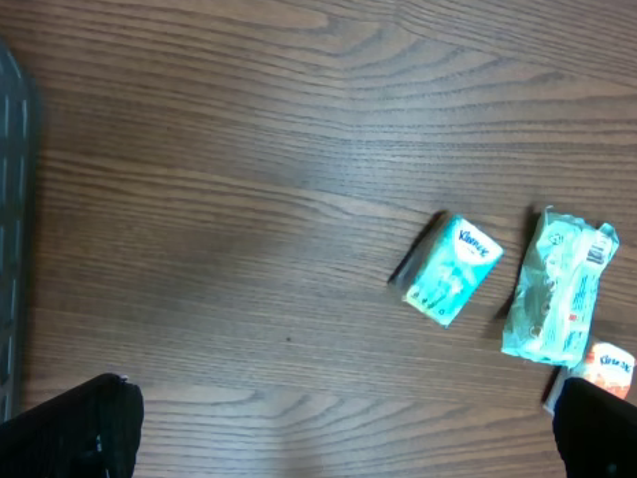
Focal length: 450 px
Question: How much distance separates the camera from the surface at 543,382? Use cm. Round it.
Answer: The camera is separated from the surface at 543,382 by 38 centimeters.

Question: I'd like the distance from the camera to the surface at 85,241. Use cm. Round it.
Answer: The range from the camera to the surface at 85,241 is 32 centimeters.

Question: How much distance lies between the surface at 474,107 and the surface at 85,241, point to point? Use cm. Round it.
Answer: Going straight from the surface at 474,107 to the surface at 85,241 covers 30 centimeters.

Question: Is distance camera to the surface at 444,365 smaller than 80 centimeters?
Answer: yes

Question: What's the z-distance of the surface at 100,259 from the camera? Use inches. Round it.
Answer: The surface at 100,259 lies at roughly 13 inches from the camera.

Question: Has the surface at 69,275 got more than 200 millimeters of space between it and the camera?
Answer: yes

